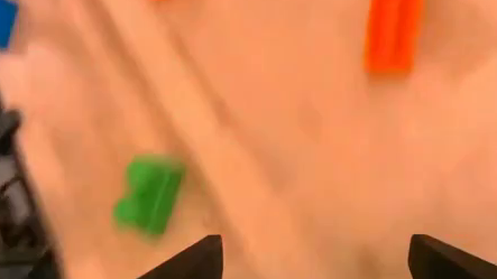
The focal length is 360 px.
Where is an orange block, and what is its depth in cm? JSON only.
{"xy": [380, 57], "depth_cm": 24.3}
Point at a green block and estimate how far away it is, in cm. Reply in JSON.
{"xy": [156, 173], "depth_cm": 30.0}
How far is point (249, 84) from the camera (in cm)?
30.0
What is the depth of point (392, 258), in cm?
23.7
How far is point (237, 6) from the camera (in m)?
0.315
